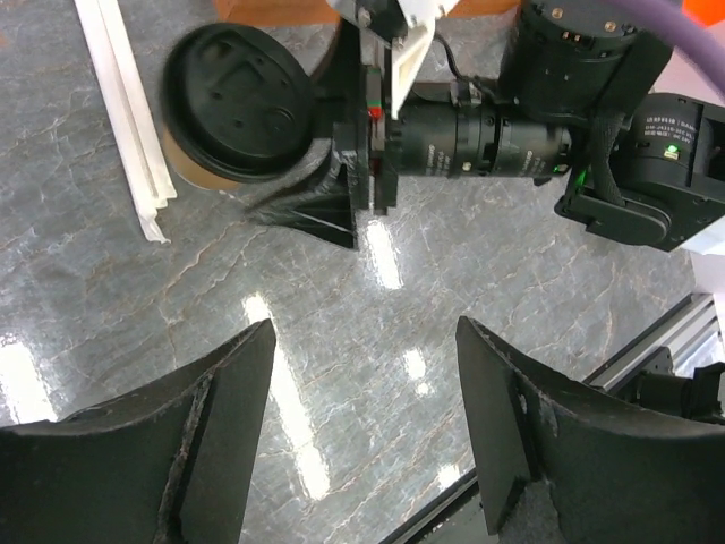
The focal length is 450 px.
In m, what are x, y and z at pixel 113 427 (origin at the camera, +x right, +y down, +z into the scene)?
(-0.036, 0.022, 0.062)

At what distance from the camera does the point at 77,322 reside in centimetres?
27.6

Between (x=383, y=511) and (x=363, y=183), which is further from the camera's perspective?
(x=383, y=511)

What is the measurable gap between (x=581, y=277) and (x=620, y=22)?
1.453 ft

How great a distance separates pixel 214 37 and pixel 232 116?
1.57 inches

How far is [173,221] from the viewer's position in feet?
1.018

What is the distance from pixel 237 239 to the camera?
0.333m

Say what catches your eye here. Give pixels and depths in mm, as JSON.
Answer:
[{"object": "cup", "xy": [238, 102], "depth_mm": 231}]

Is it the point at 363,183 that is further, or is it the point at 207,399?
the point at 363,183

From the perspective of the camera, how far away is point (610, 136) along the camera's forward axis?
0.224 metres

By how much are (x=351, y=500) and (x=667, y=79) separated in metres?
0.798

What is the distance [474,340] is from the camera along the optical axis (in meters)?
0.125

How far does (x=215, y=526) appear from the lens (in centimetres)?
9.2

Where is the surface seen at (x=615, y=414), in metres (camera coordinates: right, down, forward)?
(0.040, 0.023, 0.071)

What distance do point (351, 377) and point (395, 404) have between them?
5.4 centimetres

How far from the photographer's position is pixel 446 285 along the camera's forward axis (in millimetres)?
445

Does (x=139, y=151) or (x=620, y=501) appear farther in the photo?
(x=139, y=151)

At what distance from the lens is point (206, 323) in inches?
12.51
